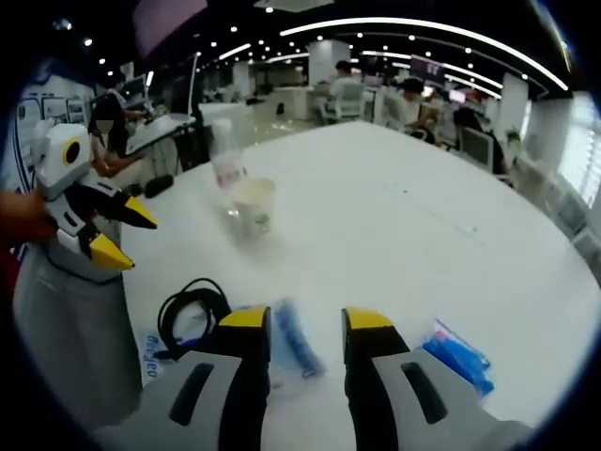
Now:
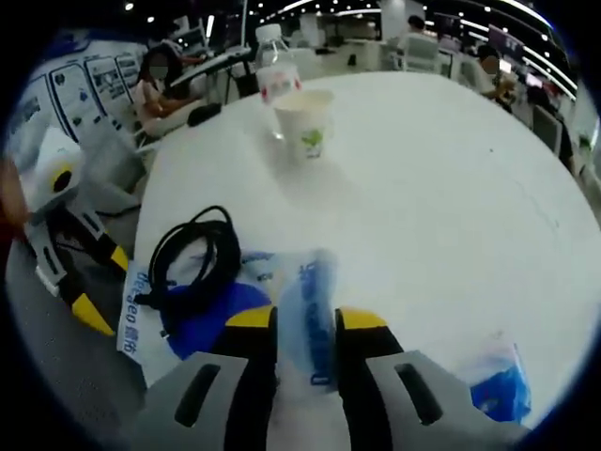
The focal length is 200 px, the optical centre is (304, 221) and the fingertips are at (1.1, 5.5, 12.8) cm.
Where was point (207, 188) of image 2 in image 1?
[181, 261]
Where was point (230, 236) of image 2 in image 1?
[221, 299]
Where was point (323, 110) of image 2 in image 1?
[269, 198]
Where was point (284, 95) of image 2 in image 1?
[236, 183]
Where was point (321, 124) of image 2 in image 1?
[269, 209]
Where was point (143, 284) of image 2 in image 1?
[155, 344]
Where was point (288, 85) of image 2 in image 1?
[238, 174]
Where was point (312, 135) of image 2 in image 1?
[262, 218]
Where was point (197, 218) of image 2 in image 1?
[186, 288]
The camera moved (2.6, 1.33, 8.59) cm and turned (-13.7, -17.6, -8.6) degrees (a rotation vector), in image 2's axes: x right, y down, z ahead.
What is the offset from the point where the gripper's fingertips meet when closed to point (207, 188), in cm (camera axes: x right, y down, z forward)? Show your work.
In image 1: (181, 261)
Lens distortion: too large to triangulate
Estimated depth ~ 24.2 cm
Right of the camera ~ -13.0 cm
Down from the camera ~ -4.5 cm
From the fingertips = (right, down, depth) - fingertips = (-13.0, -4.5, 24.2) - (1.1, 5.5, 12.8) = (-14.1, -10.0, 11.4) cm
Between the fingers? no
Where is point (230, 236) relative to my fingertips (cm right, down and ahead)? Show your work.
In image 1: (221, 299)
Lens distortion: too large to triangulate
Estimated depth ~ 17.3 cm
Right of the camera ~ -6.7 cm
Down from the camera ~ 1.3 cm
From the fingertips = (right, down, depth) - fingertips = (-6.7, 1.3, 17.3) - (1.1, 5.5, 12.8) = (-7.8, -4.2, 4.5) cm
Between the fingers? no
